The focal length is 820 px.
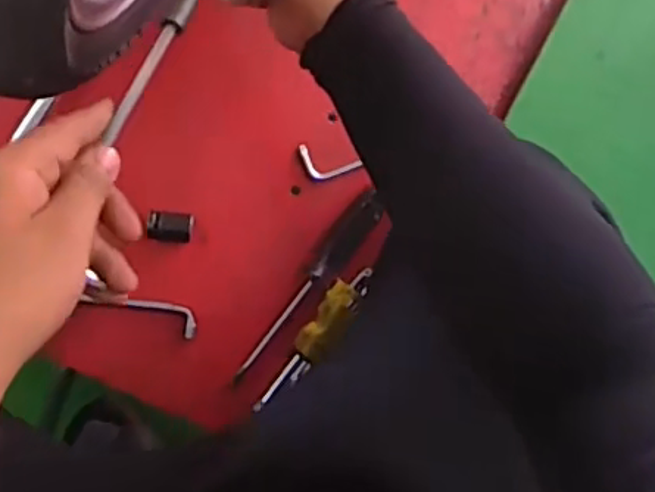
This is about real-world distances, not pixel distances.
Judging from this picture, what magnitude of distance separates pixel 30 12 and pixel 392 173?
207 mm

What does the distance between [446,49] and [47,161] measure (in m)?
0.49

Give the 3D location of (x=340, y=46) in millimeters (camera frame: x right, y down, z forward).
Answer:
(7, -111, 459)

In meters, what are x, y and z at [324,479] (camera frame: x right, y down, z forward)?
(-0.002, 0.157, 0.548)

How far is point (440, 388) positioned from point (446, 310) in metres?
0.10

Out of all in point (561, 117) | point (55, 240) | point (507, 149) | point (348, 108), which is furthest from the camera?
point (561, 117)

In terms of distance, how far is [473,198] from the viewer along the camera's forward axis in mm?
432

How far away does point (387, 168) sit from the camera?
46.5cm

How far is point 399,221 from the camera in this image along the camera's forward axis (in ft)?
1.54

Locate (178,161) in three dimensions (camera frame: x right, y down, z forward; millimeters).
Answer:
(-132, -75, 722)

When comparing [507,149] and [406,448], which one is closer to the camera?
[507,149]

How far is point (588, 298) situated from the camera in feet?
1.30

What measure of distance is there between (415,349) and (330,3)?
0.23 m

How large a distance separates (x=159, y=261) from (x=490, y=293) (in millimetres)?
363

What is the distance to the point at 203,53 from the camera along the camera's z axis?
714 mm

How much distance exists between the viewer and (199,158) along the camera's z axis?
725 mm

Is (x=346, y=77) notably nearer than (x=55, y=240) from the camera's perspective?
No

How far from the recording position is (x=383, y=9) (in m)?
0.44

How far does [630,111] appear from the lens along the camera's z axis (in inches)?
37.81

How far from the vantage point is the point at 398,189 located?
46.4 centimetres

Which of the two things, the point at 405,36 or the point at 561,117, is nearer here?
the point at 405,36

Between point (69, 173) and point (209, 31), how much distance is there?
364mm

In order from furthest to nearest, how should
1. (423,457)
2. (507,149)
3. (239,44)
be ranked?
(239,44), (423,457), (507,149)
